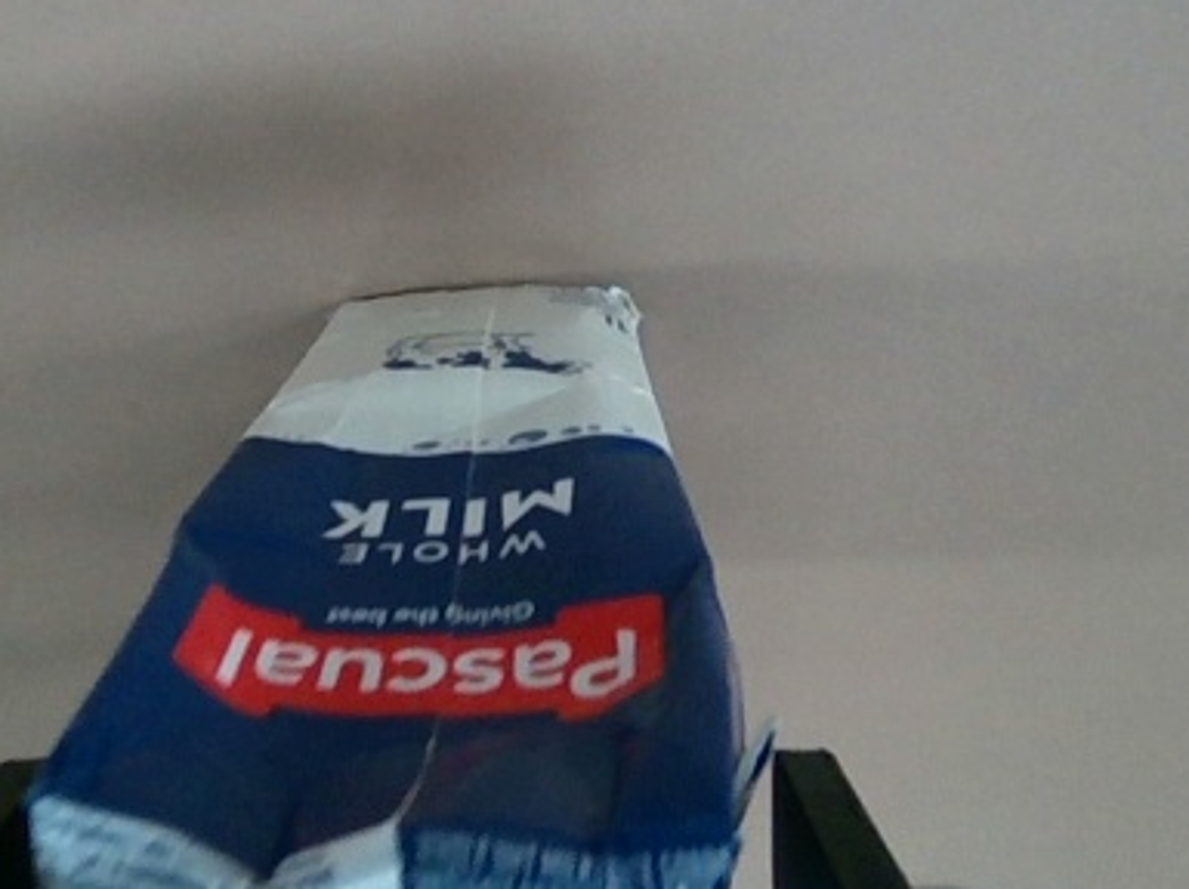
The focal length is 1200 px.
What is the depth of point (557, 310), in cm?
26.4
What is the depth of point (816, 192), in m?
0.283
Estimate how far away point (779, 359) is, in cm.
29.7
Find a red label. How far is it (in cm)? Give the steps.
Pixel: (575, 665)
Edge pixels: (174, 650), (662, 660)
Apparent size = sqrt((662 - 174)**2 + (660 - 650)**2) = 488 px
Actual size ~ 5.5 cm
Depth = focal length * actual size / apparent size = 1200 * 5.5 / 488 = 13.5 cm
